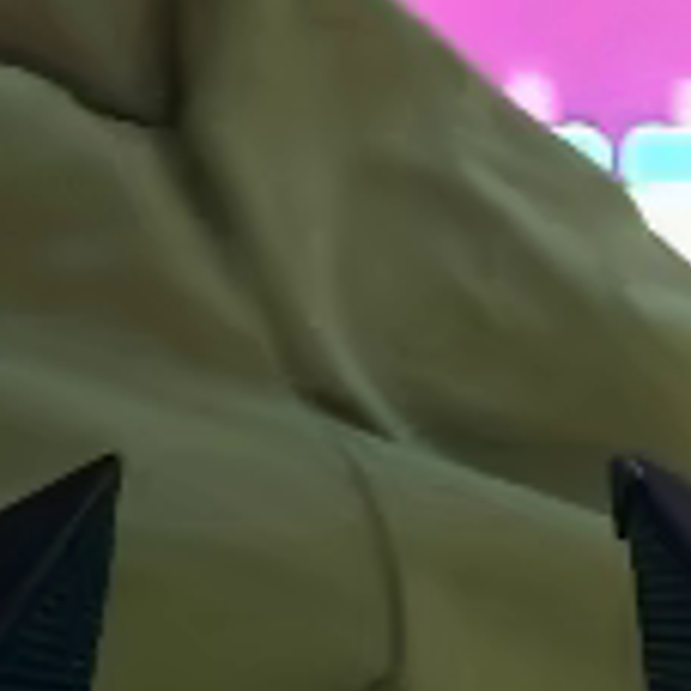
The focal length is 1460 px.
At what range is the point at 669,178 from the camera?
0.463m

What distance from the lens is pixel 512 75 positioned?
1.411 ft

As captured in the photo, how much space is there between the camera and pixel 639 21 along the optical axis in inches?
17.74

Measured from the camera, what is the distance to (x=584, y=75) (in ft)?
1.460

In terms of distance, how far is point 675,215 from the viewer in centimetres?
46.5
